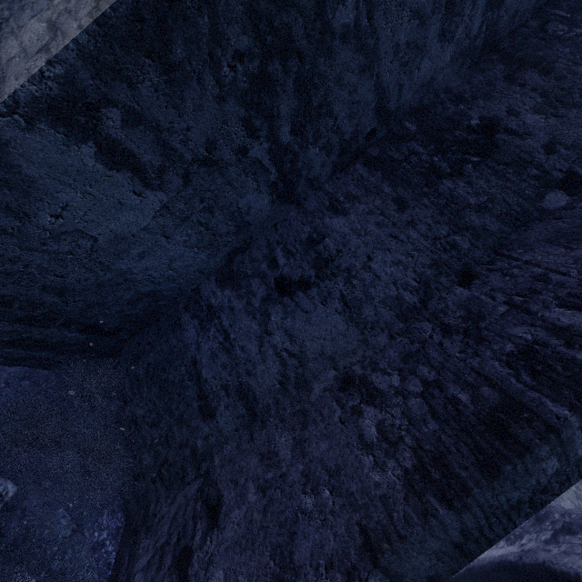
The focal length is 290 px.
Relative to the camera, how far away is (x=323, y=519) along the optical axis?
6.49ft

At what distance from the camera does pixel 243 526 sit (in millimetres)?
2281

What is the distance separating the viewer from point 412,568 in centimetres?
174

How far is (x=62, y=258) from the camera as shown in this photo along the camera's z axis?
2.57 meters

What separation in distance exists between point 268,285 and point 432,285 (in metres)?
1.81

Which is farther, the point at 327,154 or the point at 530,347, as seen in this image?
the point at 327,154

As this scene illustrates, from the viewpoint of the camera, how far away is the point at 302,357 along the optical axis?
3119mm

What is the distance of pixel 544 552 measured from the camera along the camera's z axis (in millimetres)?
5152

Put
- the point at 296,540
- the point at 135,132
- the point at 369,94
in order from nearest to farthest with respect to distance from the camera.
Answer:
1. the point at 296,540
2. the point at 135,132
3. the point at 369,94

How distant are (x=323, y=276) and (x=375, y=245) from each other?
67 cm

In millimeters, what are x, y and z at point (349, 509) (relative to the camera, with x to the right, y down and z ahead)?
(392, 1462, 1945)

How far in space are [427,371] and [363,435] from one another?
73 centimetres

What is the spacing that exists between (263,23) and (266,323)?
8.68 feet

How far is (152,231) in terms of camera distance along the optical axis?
2.87 meters

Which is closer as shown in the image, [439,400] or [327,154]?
[439,400]

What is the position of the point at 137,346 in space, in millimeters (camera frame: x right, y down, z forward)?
(-2044, 746, 3881)

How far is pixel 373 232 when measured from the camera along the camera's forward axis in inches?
131

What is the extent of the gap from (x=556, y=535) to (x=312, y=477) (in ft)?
21.2

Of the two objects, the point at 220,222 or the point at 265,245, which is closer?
the point at 220,222

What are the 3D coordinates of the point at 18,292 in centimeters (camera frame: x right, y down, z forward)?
(-241, 1, 257)

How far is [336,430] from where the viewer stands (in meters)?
2.43

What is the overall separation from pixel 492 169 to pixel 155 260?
3768 millimetres

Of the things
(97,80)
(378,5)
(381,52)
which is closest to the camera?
(97,80)
